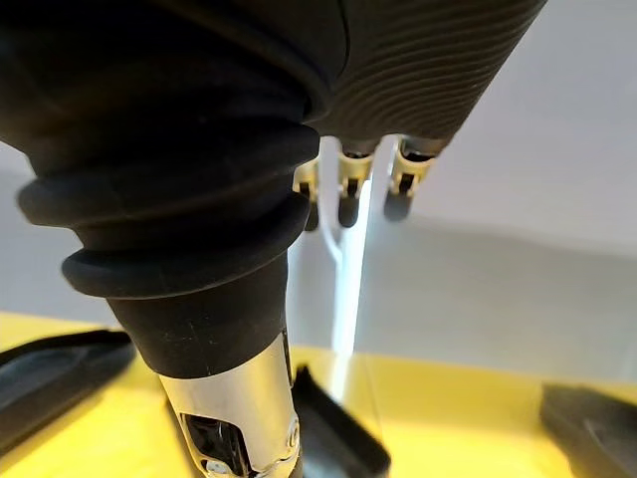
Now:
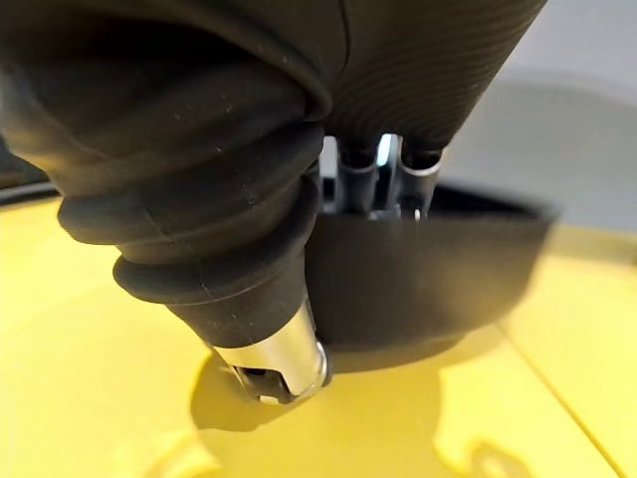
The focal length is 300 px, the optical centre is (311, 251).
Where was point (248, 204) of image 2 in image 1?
on the gripper
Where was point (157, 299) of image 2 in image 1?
on the gripper
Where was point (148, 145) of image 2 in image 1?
on the gripper
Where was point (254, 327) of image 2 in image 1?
on the gripper
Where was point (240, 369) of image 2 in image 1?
on the gripper
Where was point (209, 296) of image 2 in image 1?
on the gripper
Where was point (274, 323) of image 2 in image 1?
on the gripper
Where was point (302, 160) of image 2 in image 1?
on the gripper
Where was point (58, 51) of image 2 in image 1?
on the gripper
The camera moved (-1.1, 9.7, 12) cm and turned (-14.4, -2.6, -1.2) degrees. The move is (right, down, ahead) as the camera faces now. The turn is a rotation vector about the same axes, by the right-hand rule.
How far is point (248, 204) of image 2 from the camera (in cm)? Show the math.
In image 1: it moves with the camera, so can't triangulate
Depth by eye ≈ 6.1 cm
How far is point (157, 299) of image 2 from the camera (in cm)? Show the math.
In image 1: it moves with the camera, so can't triangulate
Depth by eye ≈ 6.2 cm
